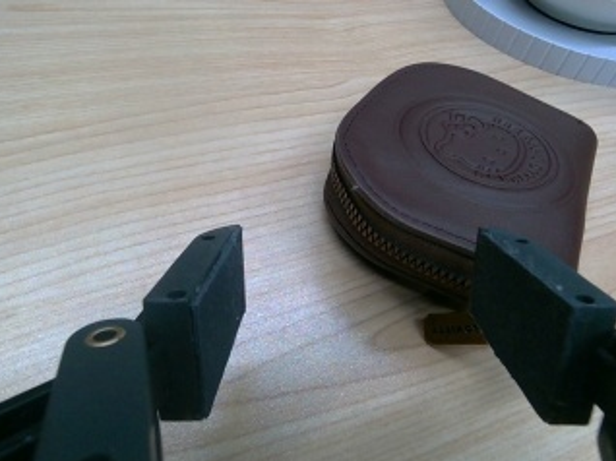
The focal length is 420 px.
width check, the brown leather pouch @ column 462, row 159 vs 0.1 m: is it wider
nope
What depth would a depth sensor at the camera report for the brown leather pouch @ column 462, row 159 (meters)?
0.138 m
